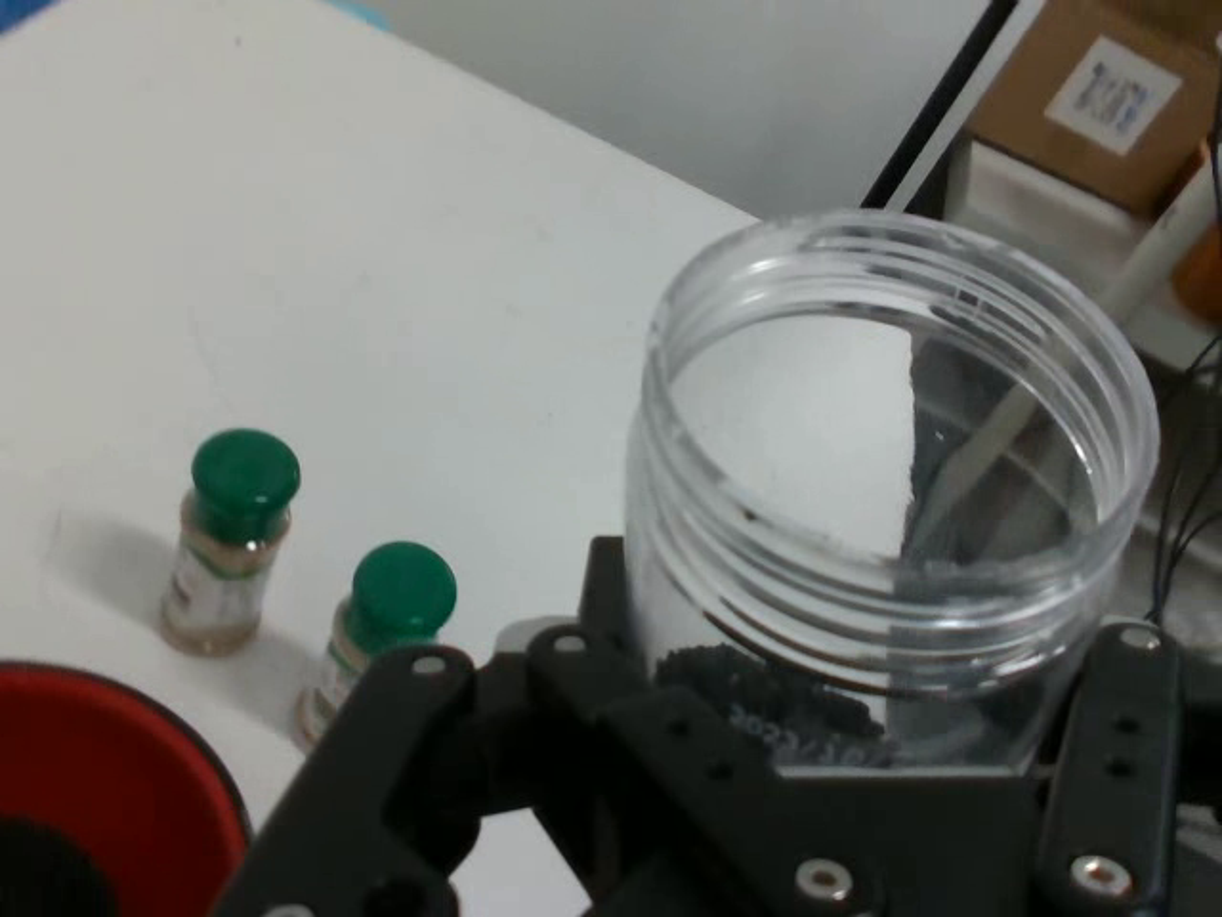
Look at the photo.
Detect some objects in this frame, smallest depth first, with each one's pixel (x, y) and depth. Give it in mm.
- red and black bowl: [111, 803]; 390 mm
- glass vial with green cap: [401, 593]; 394 mm
- glass vial with green cap: [235, 520]; 403 mm
- brown cardboard box: [1108, 98]; 1279 mm

